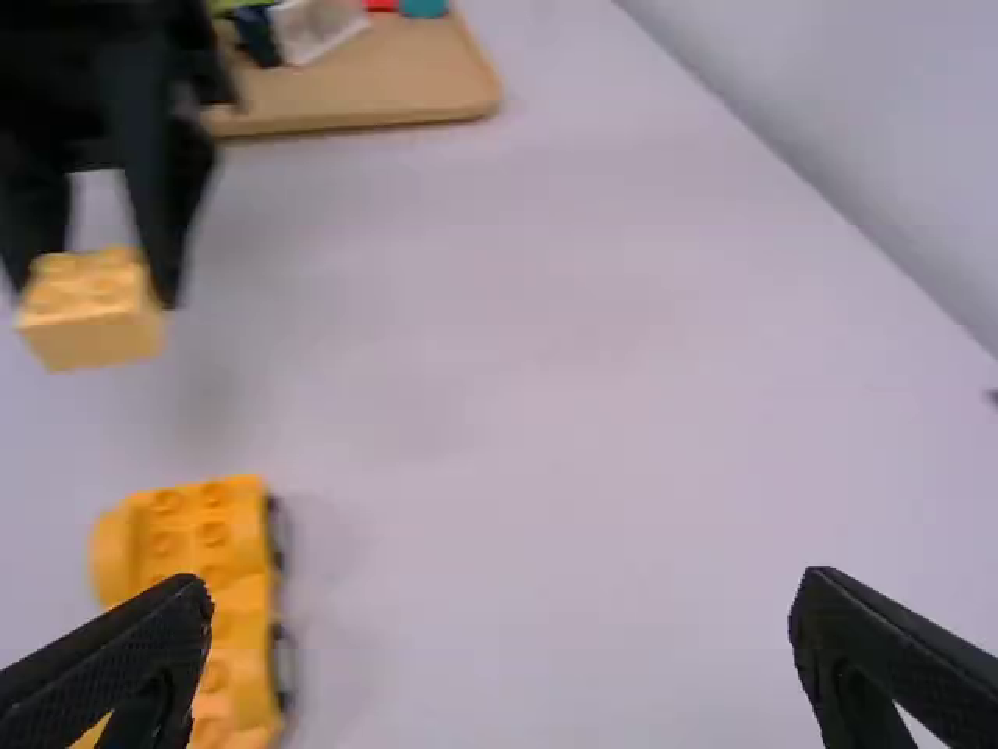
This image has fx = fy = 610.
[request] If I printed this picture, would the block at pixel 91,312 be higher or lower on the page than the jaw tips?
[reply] In the picture, the block at pixel 91,312 appears higher than the jaw tips.
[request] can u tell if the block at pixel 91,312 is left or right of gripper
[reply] Left, that's it.
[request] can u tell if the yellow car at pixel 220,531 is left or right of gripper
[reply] Left, that's it.
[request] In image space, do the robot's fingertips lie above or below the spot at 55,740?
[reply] The robot's fingertips appear above the spot at 55,740 in the picture.
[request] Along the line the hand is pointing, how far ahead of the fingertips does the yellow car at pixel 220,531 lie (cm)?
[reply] That'd be 9.8 centimetres.
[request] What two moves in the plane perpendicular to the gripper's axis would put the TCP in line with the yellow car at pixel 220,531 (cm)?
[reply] Move 9.9 centimetres to the left and 6.7 centimetres down.
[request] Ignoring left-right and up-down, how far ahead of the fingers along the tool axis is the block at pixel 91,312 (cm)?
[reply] About 9.2 centimetres, forward only.
